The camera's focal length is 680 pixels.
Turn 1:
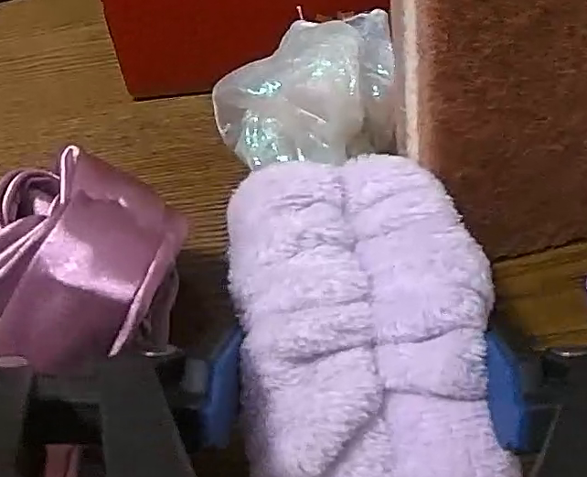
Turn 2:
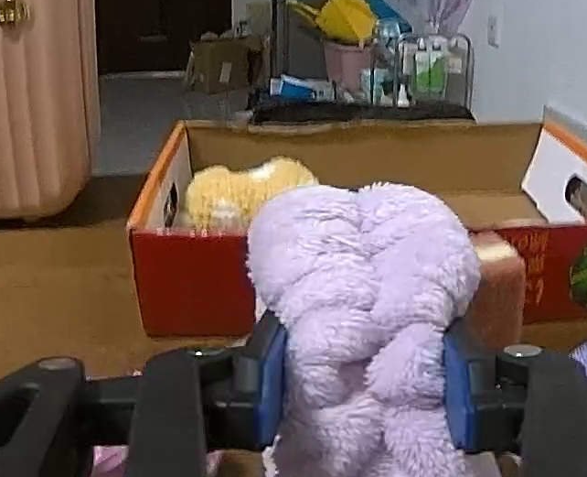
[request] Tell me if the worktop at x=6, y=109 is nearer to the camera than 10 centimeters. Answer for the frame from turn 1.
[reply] no
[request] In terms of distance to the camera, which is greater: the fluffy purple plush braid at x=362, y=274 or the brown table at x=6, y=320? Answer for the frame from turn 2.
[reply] brown table
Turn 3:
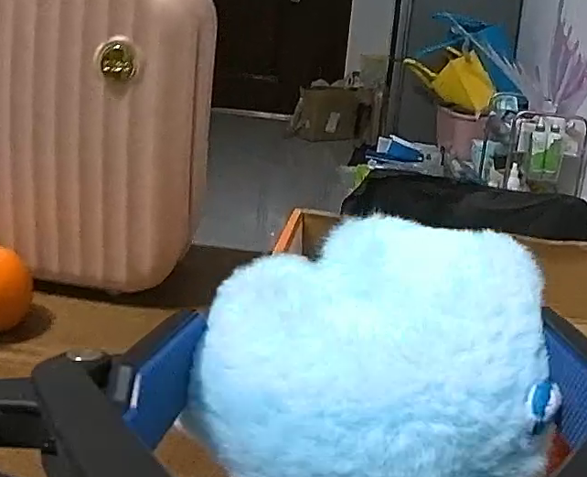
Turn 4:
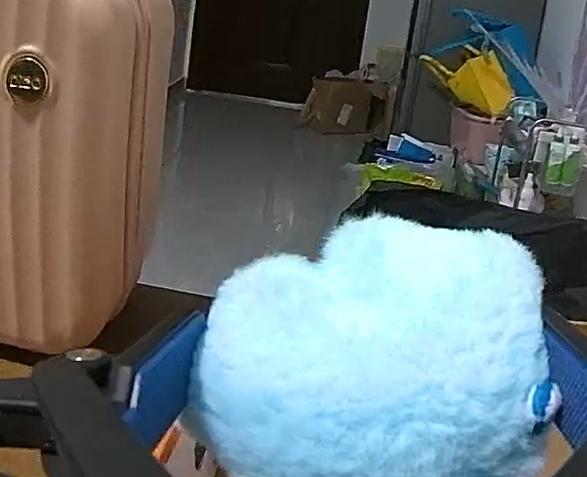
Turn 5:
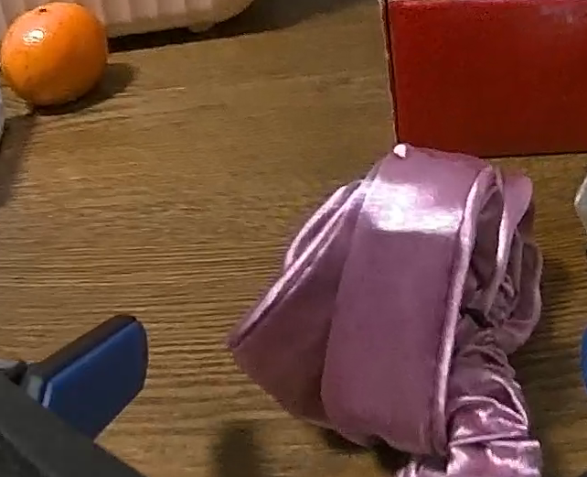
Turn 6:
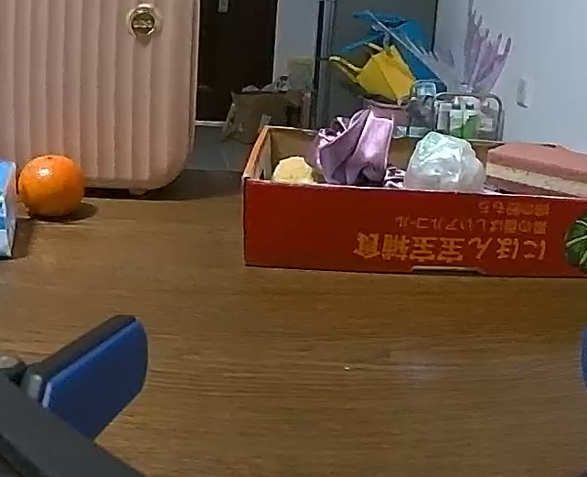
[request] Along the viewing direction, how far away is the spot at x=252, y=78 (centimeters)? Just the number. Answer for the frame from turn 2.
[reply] 424
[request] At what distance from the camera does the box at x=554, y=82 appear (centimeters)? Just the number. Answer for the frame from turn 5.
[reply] 24
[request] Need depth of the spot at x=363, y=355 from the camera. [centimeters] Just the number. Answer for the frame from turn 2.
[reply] 13
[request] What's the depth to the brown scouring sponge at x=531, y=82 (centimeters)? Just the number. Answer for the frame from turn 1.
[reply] 16
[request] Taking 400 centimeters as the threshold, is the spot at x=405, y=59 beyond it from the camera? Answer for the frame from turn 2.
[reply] no
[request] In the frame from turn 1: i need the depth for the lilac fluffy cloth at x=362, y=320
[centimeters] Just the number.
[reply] 14
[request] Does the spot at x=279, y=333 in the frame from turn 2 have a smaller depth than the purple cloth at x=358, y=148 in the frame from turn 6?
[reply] yes
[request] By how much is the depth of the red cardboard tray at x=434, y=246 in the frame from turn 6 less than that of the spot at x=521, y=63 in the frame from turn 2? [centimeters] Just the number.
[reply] 120
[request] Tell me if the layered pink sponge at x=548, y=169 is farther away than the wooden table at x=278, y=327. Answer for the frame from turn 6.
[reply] yes
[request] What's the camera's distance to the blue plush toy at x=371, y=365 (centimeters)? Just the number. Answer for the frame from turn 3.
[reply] 12
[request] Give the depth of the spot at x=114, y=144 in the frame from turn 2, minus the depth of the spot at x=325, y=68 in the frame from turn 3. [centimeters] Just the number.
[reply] -146
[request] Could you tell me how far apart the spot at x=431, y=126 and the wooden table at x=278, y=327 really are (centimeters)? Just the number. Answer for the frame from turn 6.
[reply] 195
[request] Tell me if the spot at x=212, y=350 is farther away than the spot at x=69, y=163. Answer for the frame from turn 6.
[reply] no
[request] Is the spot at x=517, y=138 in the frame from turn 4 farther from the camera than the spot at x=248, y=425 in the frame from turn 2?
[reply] yes
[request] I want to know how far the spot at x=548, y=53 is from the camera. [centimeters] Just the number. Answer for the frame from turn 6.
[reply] 186
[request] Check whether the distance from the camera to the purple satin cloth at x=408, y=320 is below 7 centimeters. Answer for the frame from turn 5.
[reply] no
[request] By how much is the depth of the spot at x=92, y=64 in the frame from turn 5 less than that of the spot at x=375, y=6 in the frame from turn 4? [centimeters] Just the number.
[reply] 407
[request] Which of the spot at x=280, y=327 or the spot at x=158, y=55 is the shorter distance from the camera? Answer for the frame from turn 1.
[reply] spot at x=280, y=327
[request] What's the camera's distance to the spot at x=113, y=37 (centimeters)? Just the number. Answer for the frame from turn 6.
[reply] 63
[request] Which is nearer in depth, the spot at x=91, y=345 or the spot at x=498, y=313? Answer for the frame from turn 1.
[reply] spot at x=91, y=345
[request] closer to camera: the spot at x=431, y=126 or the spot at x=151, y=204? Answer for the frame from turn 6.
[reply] spot at x=151, y=204
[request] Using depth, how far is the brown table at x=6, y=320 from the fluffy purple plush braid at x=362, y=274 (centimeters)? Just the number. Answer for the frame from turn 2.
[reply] 35
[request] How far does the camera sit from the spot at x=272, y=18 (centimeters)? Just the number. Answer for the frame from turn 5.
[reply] 44
